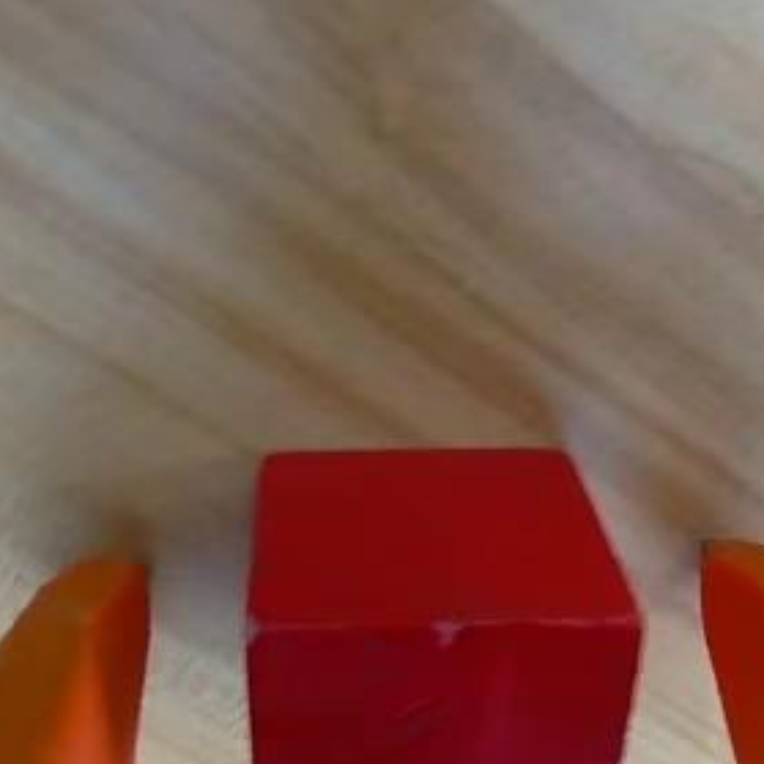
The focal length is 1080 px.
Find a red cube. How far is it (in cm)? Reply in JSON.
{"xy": [447, 628], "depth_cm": 10.8}
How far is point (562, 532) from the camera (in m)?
0.123
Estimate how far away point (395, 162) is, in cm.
12.2
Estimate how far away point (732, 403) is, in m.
0.138
